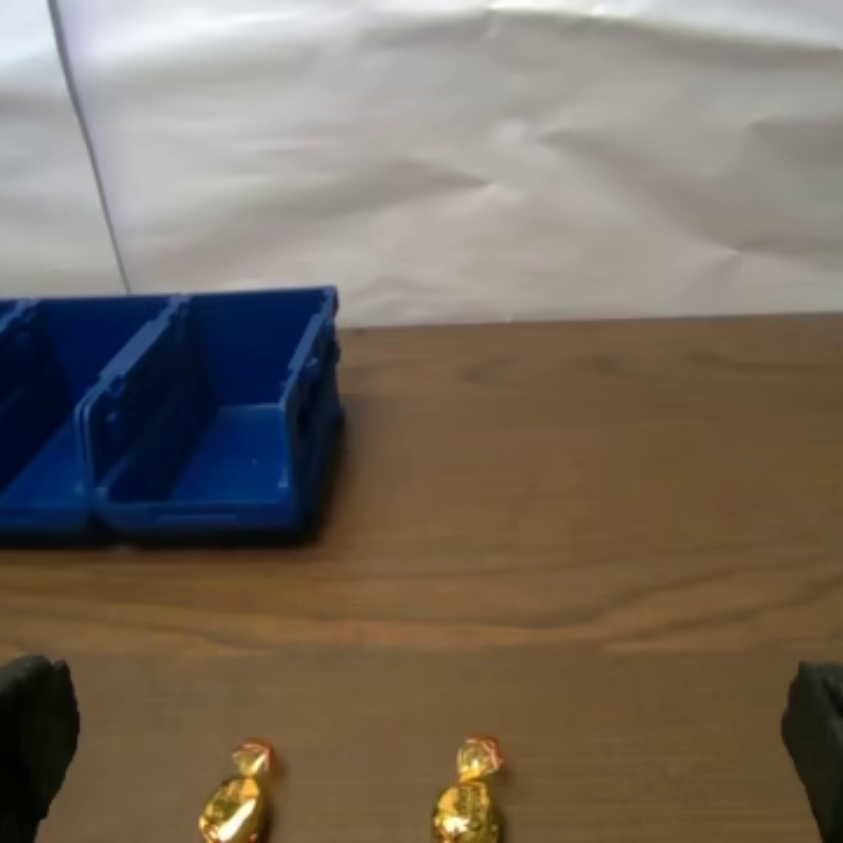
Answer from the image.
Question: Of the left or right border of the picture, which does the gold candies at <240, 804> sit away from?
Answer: right

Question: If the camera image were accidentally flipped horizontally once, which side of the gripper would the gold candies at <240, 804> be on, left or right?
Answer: right

